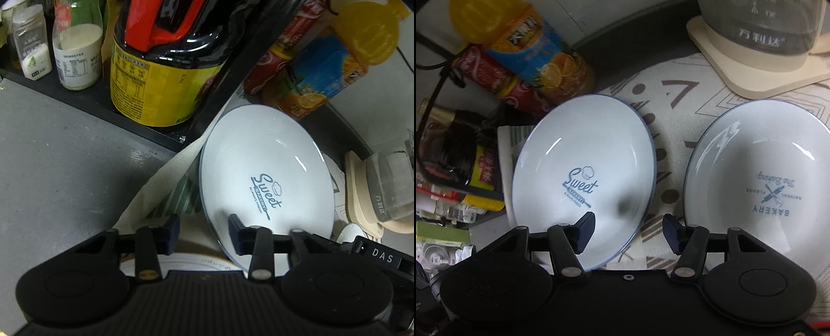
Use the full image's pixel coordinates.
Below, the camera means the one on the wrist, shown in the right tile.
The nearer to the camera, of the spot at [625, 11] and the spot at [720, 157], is the spot at [720, 157].
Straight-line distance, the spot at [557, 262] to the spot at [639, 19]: 31cm.
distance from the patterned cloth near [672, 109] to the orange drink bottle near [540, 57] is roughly 17cm
